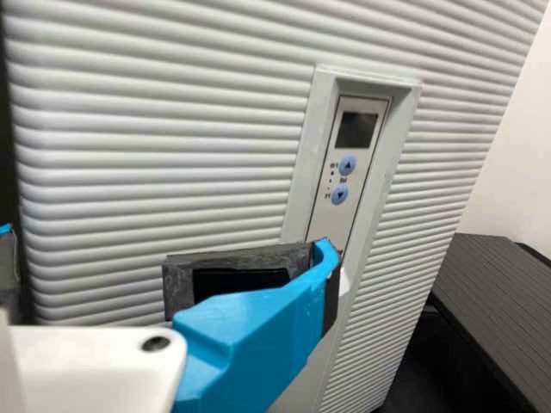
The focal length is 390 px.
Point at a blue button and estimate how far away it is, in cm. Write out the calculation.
Position in the image: (339, 194)
Edges: (332, 201), (347, 186)
Apparent span = sqrt((347 - 332)^2 + (201 - 186)^2) = 21 px
Real span: about 1.3 cm
Distance = focal length * real span / apparent span = 390 * 1.3 / 21 = 24.1 cm
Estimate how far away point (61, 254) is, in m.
0.162
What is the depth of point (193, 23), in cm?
14.6
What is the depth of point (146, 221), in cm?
17.2
